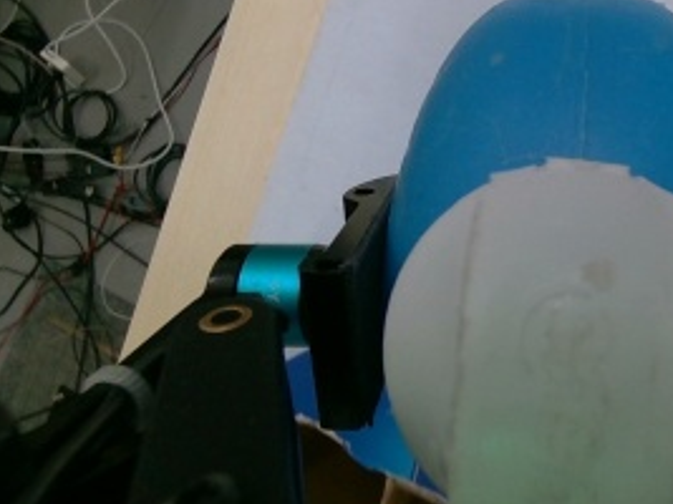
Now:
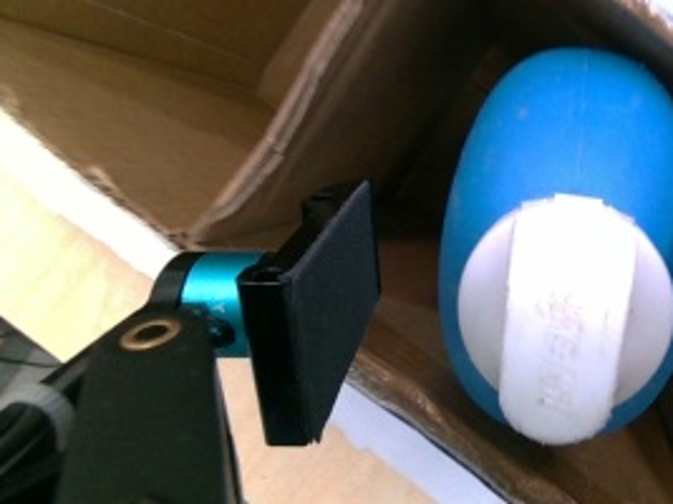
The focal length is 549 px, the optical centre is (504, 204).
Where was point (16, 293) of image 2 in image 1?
out of view
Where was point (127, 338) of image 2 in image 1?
on the gripper
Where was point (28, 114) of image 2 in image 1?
out of view
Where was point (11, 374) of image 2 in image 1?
out of view
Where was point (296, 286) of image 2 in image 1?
on the gripper
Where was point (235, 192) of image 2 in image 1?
out of view
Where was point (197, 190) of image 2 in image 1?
out of view
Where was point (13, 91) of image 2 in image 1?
out of view
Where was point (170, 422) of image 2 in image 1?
on the gripper
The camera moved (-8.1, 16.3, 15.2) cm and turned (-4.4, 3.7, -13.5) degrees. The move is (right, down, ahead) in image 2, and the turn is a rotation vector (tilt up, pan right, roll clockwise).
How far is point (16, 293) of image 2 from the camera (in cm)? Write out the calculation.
Match in image 1: out of view, so can't triangulate
Estimated depth ≈ 32.8 cm
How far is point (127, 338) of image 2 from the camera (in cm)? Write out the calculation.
Match in image 1: it moves with the camera, so can't triangulate
Estimated depth ≈ 6.4 cm
